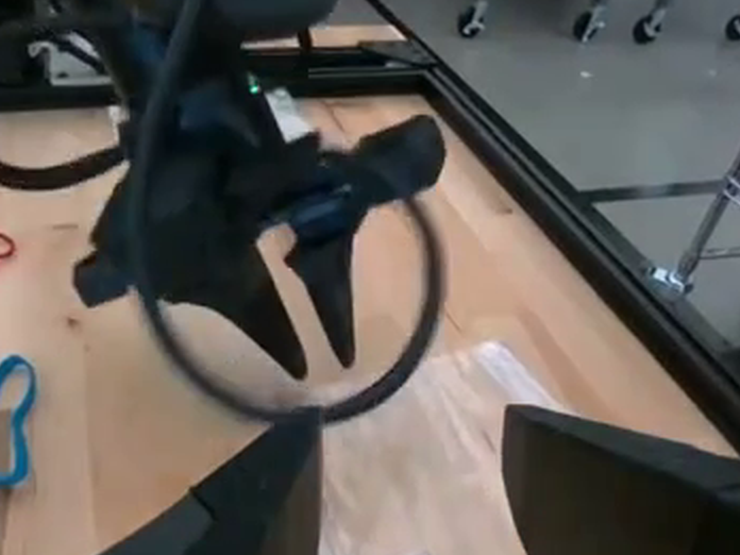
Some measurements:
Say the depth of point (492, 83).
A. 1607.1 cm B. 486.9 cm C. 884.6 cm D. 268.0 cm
D
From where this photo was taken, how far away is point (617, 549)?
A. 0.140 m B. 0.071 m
B
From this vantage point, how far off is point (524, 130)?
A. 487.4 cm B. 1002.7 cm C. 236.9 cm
C
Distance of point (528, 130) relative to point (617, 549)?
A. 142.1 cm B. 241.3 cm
B
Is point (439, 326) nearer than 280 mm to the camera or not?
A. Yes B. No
B
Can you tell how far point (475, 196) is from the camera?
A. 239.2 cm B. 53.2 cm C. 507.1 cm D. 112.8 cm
B
